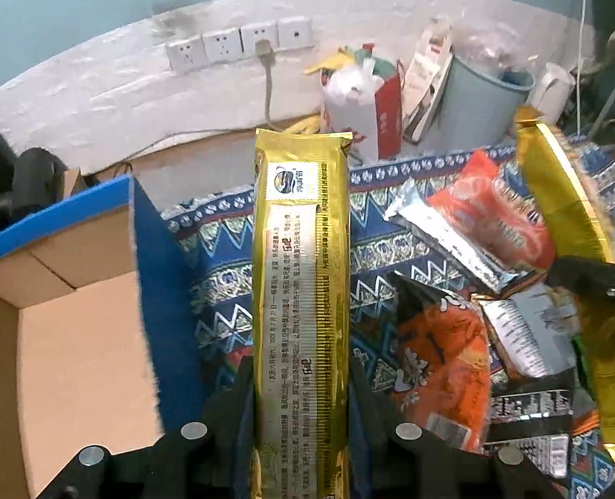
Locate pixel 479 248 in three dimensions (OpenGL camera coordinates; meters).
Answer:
(0.162, 0.003, -0.296)

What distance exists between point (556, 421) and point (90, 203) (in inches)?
14.09

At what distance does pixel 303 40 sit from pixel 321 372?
0.825m

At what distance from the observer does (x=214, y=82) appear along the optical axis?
2.481 ft

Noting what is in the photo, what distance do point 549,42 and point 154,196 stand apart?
1.354 metres

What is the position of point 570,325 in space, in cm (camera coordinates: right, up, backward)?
(22.6, -5.9, -22.6)

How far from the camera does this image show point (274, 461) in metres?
0.091

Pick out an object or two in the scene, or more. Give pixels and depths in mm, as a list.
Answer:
- orange bag (446,348): 211 mm
- open cardboard box (48,348): 258 mm
- long gold snack packet (301,292): 110 mm

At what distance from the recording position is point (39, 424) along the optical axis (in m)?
0.218

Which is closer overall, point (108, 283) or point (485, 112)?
point (108, 283)

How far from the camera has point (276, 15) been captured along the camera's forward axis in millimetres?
650

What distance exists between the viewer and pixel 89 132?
73.0 centimetres

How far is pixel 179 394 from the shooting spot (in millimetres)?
167

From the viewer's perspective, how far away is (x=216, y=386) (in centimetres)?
23.7

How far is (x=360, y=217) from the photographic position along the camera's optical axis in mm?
325

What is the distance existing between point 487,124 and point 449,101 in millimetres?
119

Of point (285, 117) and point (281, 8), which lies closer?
point (281, 8)

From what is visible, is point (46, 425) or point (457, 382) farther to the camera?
point (46, 425)
